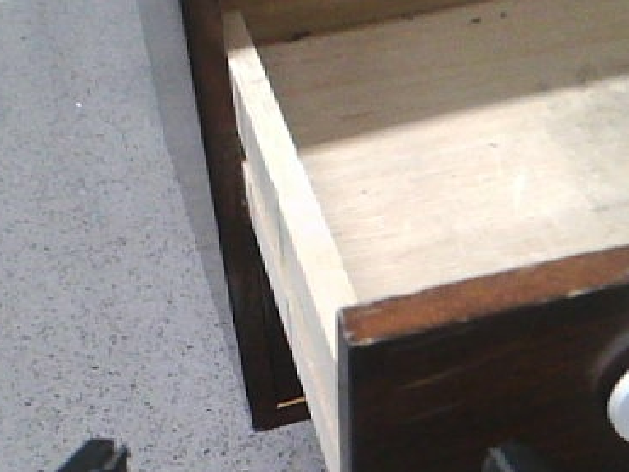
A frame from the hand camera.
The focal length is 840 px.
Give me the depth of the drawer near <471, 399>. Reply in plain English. From the lens, the drawer near <471, 399> is about 169 millimeters away.
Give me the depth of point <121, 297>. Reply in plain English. From the lens, point <121, 297> is about 439 millimeters away.
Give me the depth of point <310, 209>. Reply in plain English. From the lens, point <310, 209> is about 190 millimeters away.
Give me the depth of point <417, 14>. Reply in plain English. From the lens, point <417, 14> is about 286 millimeters away.
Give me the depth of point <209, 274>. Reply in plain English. From the lens, point <209, 274> is about 398 millimeters away.
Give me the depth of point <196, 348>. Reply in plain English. From the lens, point <196, 348> is about 407 millimeters away.
